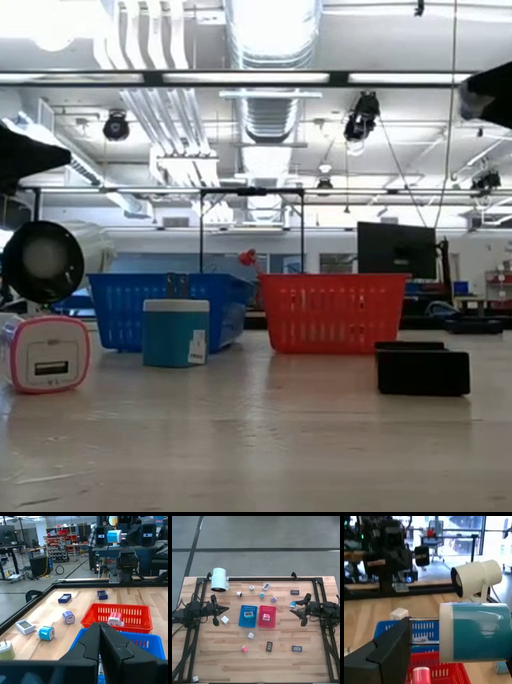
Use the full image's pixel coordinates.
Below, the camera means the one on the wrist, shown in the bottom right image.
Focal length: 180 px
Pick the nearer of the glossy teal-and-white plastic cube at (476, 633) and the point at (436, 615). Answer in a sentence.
From the camera's viewpoint, the closer of the glossy teal-and-white plastic cube at (476, 633) and the point at (436, 615) is the glossy teal-and-white plastic cube at (476, 633).

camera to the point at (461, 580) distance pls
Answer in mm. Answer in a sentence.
Along the camera's viewing axis, the point at (461, 580) is 579 mm out.

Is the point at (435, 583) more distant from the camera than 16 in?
yep

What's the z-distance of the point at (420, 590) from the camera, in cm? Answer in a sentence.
Along the camera's viewing axis, the point at (420, 590) is 75.0 cm out.

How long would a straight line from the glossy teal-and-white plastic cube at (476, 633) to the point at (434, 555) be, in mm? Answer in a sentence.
The distance of the glossy teal-and-white plastic cube at (476, 633) from the point at (434, 555) is about 4278 mm.

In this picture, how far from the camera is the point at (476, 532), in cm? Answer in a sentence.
The distance from the camera to the point at (476, 532) is 451.8 cm.

